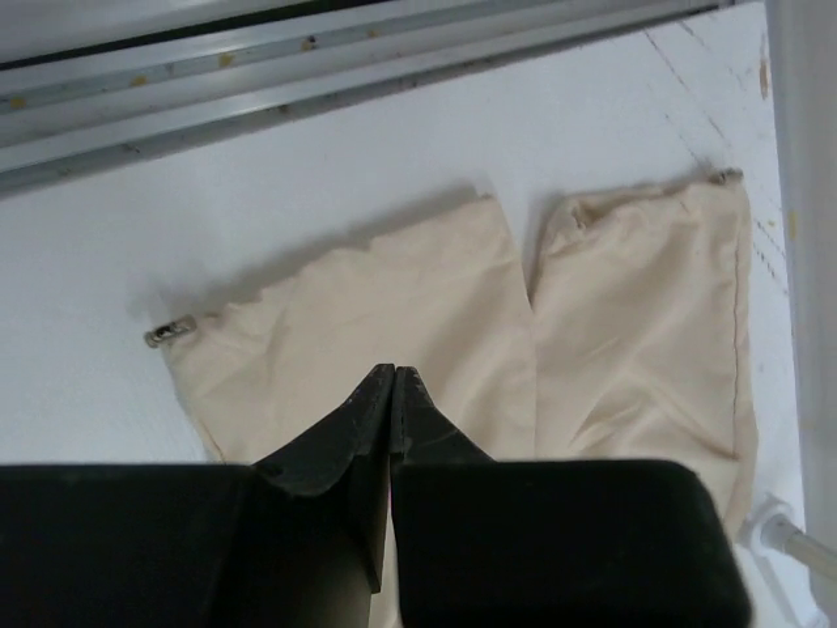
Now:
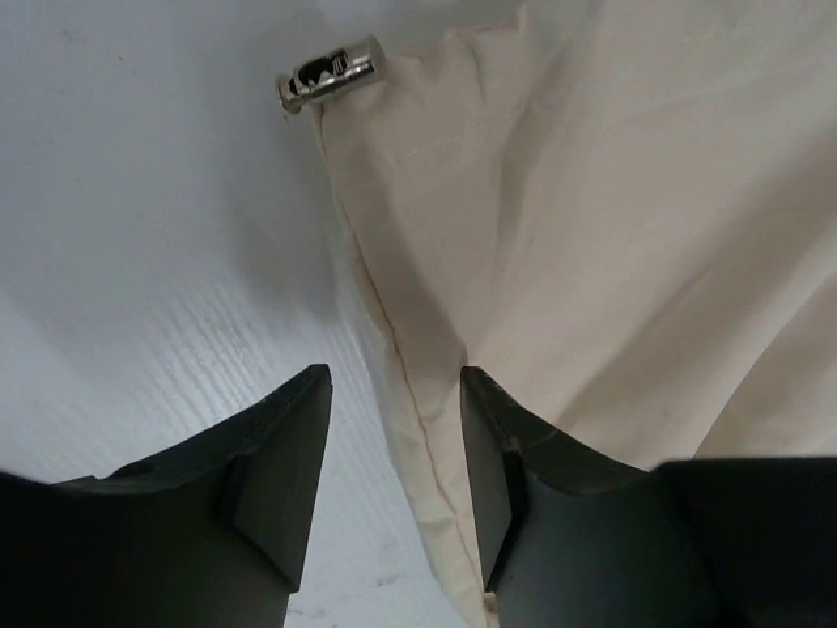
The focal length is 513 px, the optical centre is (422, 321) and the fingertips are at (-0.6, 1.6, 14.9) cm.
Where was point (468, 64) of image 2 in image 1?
[238, 320]
